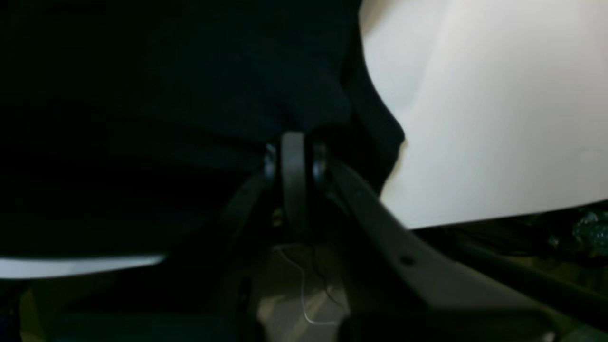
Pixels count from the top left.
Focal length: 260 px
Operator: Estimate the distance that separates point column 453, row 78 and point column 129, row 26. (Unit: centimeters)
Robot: That's roughly 22.3 cm.
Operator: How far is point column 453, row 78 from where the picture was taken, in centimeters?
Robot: Its depth is about 21.0 cm.
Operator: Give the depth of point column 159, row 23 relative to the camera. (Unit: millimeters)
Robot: It's 133 mm away.
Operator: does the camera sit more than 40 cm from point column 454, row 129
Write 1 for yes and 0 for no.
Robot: 0
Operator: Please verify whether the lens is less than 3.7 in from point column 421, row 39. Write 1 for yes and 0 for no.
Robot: 0
